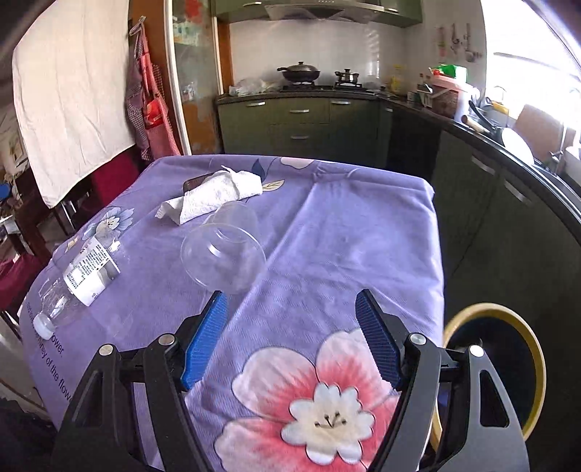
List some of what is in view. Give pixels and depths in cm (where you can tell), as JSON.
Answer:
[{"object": "clear plastic cup", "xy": [225, 254]}, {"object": "yellow-rimmed bin", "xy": [508, 363]}, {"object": "crumpled white tissue", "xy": [214, 196], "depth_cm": 31.3}]

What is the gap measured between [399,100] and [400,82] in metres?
0.547

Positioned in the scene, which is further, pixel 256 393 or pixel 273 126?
pixel 273 126

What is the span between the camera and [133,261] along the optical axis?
0.249 m

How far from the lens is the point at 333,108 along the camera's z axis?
57.89 inches

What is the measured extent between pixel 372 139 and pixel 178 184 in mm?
1639

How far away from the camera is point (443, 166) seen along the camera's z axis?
0.764 metres

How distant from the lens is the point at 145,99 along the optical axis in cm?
90.3

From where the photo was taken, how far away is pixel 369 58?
149.6cm

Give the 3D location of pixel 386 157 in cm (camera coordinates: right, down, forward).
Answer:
(71.0, -59.4, 143.4)

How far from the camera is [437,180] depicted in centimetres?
82.8

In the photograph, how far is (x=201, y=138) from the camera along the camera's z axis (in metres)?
1.369

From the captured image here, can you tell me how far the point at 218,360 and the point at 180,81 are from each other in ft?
4.716

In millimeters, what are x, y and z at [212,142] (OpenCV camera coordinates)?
(-587, -750, 1547)

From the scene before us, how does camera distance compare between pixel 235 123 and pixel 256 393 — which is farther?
pixel 235 123

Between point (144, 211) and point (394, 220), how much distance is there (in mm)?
411

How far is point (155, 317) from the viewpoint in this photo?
7.36 inches

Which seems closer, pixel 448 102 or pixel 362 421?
pixel 362 421
